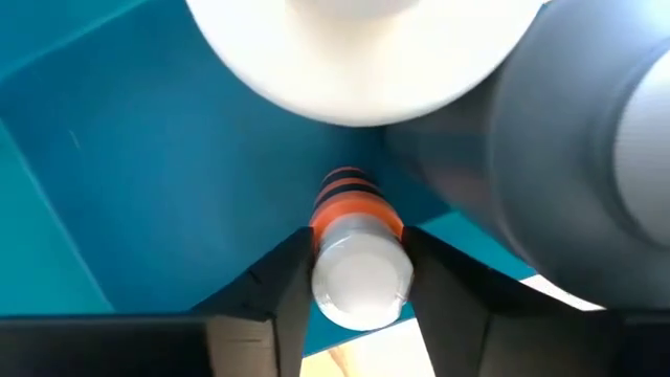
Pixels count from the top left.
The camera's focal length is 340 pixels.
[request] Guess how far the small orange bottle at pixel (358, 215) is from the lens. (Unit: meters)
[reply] About 0.102 meters.
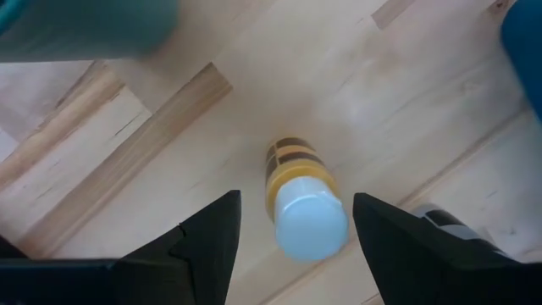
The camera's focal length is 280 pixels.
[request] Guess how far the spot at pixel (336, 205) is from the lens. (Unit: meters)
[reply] About 0.097 meters.
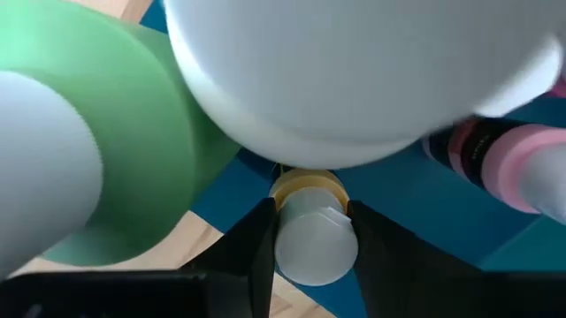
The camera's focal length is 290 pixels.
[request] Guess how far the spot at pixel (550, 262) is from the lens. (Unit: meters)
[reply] About 0.173 meters.
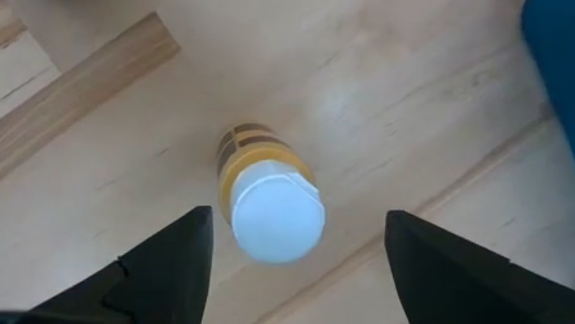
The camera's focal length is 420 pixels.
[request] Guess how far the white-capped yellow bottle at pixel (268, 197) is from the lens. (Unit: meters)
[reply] About 0.119 meters.
